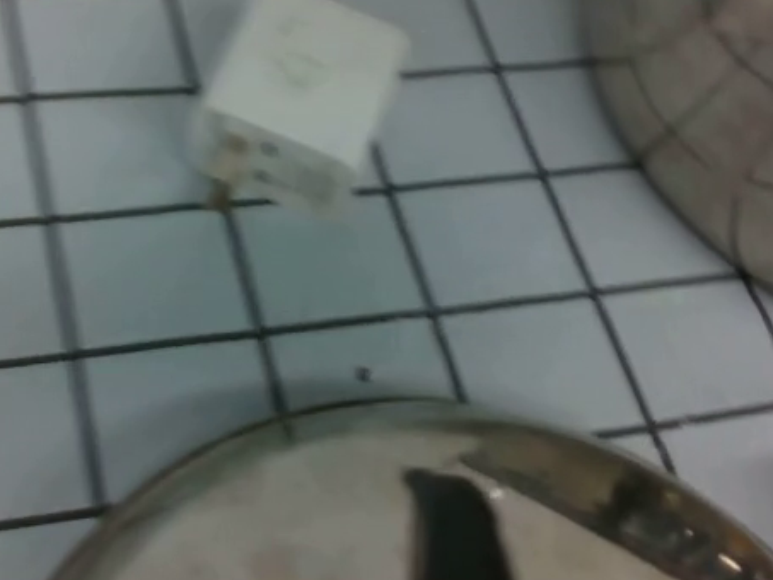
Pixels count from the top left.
is the white charger plug thinner than 30 mm across
(yes/no) no
